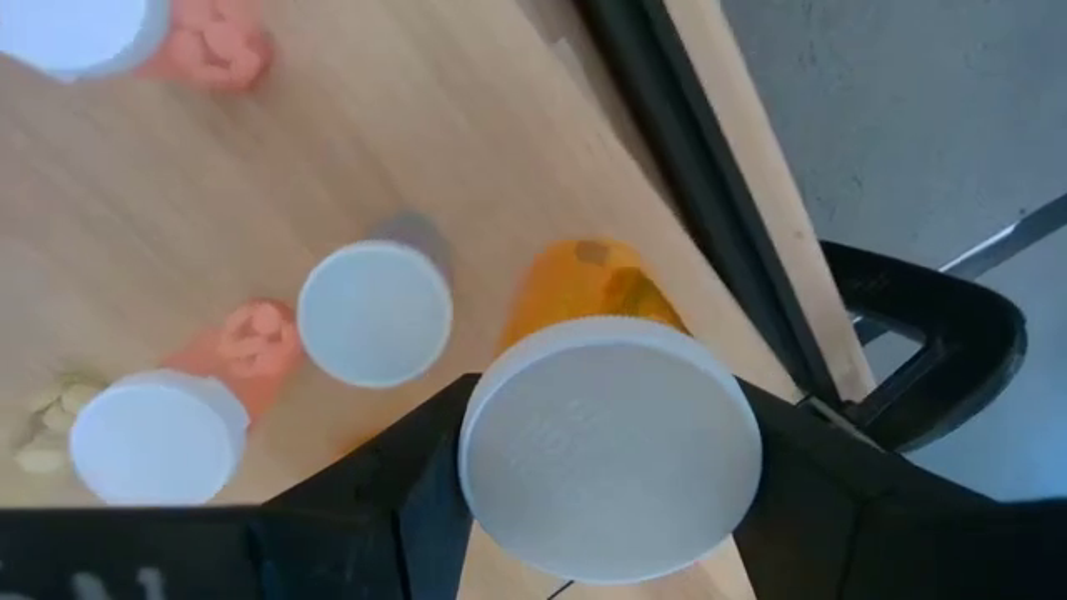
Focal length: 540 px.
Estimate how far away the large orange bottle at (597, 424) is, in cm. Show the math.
Physical size ≈ 4.3 cm
Edges: (476, 521), (699, 344)
Apparent size = √((699 − 476)² + (521 − 344)²) = 285 px
Distance from the camera = focal length × physical size / apparent size = 540 × 4.3 / 285 = 8.1 cm
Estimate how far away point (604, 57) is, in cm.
18.2
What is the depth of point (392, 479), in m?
0.065
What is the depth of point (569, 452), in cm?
7.9
